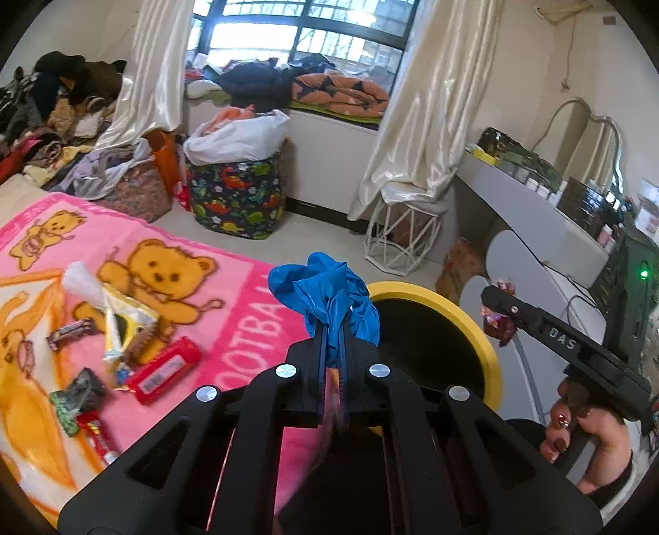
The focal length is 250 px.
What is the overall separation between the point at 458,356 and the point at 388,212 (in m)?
0.92

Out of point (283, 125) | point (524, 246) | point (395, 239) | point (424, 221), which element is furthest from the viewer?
point (395, 239)

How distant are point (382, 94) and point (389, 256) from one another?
921 mm

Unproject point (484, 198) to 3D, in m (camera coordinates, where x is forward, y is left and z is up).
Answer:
(0.853, -0.618, 0.251)

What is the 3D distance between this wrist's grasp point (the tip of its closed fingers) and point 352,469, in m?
0.18

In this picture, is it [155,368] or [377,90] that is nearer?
[155,368]

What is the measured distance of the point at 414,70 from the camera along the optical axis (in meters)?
0.89

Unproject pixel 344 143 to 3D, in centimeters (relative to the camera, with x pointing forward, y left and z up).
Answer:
(129.4, -8.6, 65.2)

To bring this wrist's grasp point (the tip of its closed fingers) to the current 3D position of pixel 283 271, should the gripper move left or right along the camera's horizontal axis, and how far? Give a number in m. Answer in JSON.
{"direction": "left", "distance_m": 0.024}

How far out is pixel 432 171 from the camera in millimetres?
1088

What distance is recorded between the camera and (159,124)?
1.14 meters

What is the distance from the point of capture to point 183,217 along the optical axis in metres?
1.28

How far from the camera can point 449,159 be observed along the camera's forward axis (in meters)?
1.07

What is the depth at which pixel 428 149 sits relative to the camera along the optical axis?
1.08m

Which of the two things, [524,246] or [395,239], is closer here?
[524,246]

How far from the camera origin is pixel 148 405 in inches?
6.89

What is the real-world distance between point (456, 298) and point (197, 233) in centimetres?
133.0

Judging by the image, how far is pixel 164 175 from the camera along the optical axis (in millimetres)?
1244

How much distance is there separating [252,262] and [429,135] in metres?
1.07

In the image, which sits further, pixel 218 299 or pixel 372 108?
pixel 372 108

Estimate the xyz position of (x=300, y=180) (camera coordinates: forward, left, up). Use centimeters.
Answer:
(147.2, 17.7, 49.2)

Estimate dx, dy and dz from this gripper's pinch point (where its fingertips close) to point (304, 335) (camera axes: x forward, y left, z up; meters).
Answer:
(0.185, 0.031, -0.061)

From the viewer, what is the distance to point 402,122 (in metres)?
1.09

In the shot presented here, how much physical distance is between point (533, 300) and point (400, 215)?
33.33 inches

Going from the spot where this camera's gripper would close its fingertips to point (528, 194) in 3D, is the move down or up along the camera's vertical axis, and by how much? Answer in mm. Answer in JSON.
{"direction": "up", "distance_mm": 240}

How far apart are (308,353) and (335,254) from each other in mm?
1280

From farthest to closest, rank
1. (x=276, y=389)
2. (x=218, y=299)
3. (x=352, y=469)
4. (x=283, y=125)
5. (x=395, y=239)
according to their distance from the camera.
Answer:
(x=395, y=239) → (x=283, y=125) → (x=218, y=299) → (x=352, y=469) → (x=276, y=389)
